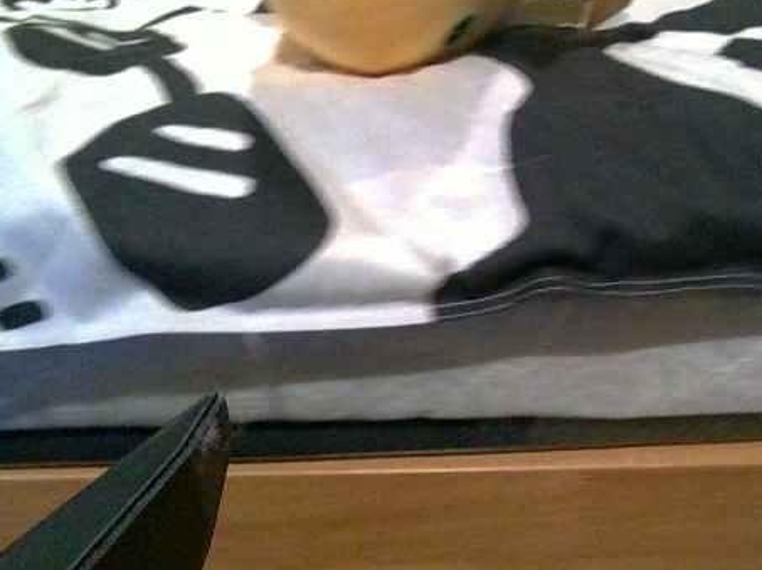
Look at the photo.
What planar move lines the claw up with the paper tag at (x=609, y=0), no forward motion (inches)? Number only. Positive means right and down. 2.6, -0.9
What lateral offset separates the black-and-white bedcover at (x=132, y=165) from the gripper's fingertips (inches)? Number only. Use signs: + is right. -4.2
How far in front of the tool tip does the paper tag at (x=609, y=0) sit along the gripper's pointing direction, ignoring sideways offset (inches)? Number only. 9.9
